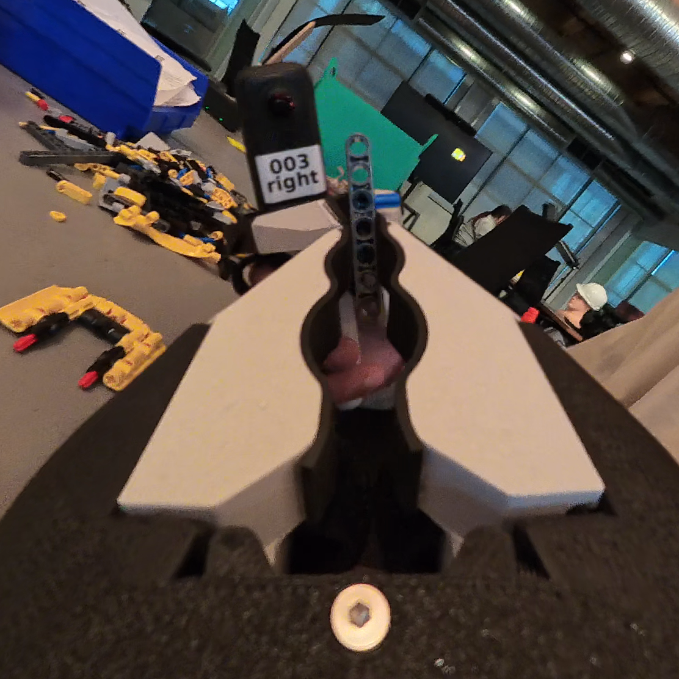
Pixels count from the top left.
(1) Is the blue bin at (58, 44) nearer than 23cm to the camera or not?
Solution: no
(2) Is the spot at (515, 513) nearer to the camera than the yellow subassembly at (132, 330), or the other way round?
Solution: That's the spot at (515, 513).
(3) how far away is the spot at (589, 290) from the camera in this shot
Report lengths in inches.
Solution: Roughly 142.3in.
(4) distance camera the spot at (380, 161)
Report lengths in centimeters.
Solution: 145.6cm.
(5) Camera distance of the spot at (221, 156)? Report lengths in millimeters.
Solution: Approximately 812mm.
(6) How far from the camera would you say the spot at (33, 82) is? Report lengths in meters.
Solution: 0.519m.
